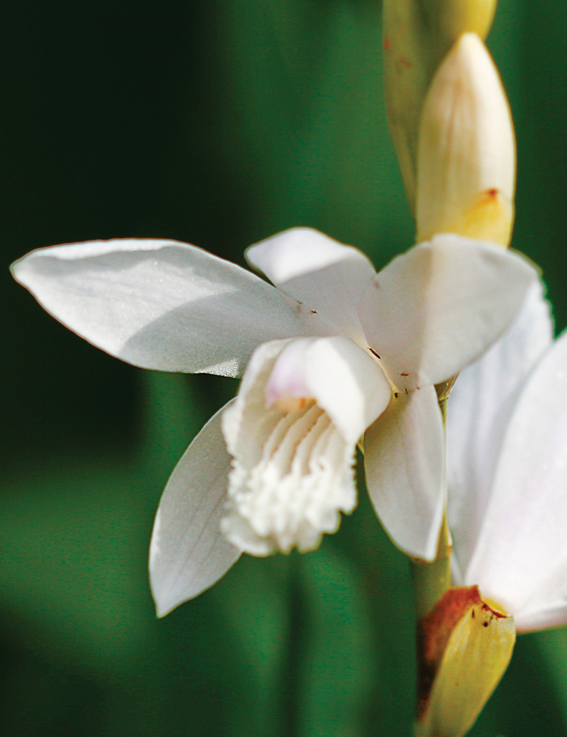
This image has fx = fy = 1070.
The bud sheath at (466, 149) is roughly 0.3 inches across.
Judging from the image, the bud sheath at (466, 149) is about 0.7 inches long.
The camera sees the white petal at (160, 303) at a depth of 4.1 inches.
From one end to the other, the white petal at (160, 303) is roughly 1.2 inches.
